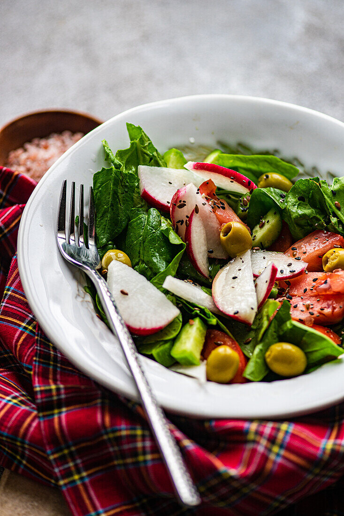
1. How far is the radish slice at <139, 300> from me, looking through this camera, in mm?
Roughly 336 mm from the viewpoint.
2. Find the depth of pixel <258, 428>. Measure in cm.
Pixel <258, 428> sits about 29.9 cm away.
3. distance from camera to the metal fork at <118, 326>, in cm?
About 31.9 cm from the camera.
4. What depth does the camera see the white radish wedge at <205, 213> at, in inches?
I'd say 14.5 in.
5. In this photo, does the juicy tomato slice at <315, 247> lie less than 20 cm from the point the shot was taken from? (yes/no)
no
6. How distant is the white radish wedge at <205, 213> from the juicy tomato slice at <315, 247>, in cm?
About 6.1 cm apart.
